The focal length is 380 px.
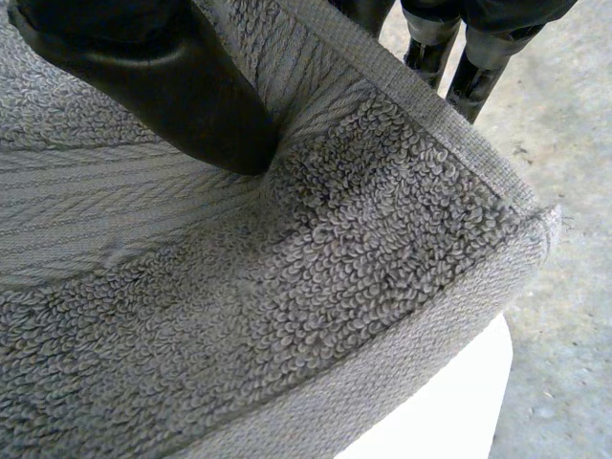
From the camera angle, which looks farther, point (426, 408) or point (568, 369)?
point (568, 369)

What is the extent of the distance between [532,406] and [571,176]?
32.3 cm

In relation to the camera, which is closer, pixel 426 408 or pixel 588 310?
pixel 426 408

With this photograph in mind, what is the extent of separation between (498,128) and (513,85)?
0.176 ft

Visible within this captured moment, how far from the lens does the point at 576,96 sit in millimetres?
435

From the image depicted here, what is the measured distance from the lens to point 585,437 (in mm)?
496

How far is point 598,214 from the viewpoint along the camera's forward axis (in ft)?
1.46

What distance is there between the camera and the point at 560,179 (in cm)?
45.9

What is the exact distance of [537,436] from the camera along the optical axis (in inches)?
20.80

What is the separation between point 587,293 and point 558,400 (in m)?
0.16

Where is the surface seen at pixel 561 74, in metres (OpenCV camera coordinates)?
(0.305, -0.179, 0.439)

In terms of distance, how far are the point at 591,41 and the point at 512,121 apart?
11.0cm

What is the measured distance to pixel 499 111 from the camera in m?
0.48

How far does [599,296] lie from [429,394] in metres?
0.32

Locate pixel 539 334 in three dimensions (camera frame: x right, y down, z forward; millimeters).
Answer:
(320, 146, 504)

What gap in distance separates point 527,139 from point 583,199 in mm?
98

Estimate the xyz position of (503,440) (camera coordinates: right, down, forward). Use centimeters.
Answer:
(30.0, 32.0, 55.7)

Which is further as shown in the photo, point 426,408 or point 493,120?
point 493,120

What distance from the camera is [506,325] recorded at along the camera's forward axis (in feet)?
1.71

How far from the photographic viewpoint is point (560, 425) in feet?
1.67

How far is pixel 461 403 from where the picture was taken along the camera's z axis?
13.01 inches
